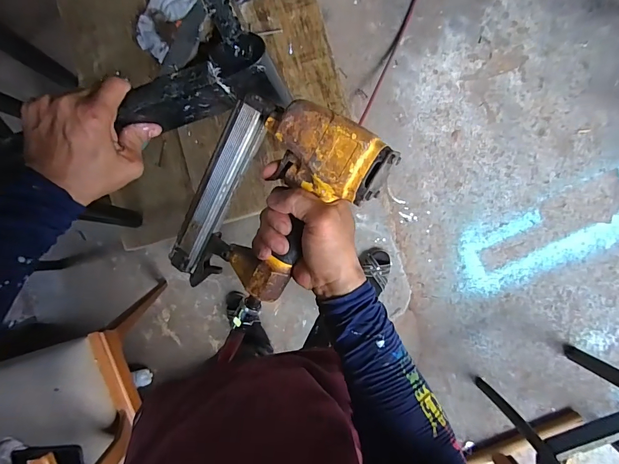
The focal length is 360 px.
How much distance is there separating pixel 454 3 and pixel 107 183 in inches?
54.31

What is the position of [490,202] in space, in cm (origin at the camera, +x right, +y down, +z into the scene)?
(67.1, -11.1, 133.2)

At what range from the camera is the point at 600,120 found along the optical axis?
1.277 metres

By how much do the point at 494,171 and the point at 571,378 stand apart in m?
0.835

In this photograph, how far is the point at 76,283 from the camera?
1.342m

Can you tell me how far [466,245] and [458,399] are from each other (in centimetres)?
60.5

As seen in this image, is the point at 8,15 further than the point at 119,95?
Yes

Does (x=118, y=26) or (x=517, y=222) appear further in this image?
(x=517, y=222)

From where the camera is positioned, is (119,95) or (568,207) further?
(568,207)

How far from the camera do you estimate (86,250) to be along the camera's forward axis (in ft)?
4.376

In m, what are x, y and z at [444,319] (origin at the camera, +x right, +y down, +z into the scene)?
(0.516, 0.333, 1.376)

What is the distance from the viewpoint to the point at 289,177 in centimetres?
34.5

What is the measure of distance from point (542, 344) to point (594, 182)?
62.3 centimetres

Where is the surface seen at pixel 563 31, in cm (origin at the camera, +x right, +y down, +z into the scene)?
(89.4, -70.3, 126.7)

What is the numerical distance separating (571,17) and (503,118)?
0.412 metres

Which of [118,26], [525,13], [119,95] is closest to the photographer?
[119,95]

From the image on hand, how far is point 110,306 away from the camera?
4.352 ft

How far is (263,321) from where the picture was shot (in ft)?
4.149

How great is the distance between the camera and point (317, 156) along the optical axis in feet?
1.027

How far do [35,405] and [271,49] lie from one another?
1.022m

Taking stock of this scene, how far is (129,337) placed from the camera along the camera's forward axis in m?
1.283

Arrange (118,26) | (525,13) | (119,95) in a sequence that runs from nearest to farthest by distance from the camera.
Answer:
1. (119,95)
2. (118,26)
3. (525,13)

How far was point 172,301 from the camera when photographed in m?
1.290
